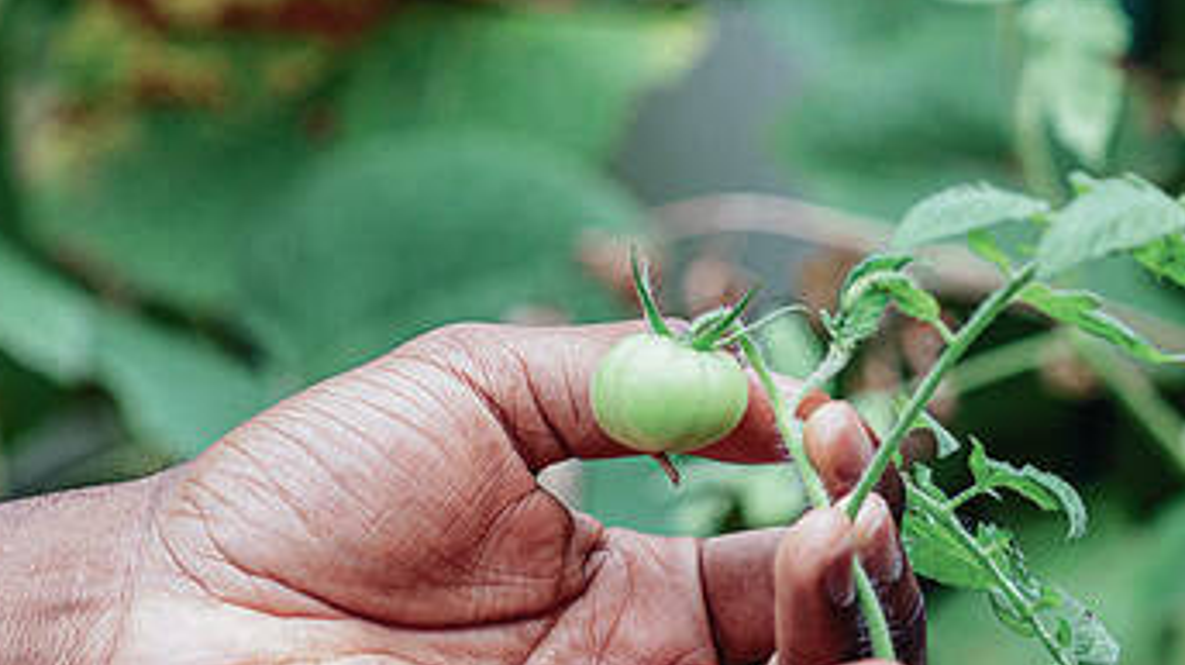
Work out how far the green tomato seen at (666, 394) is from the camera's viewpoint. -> 0.605 m.
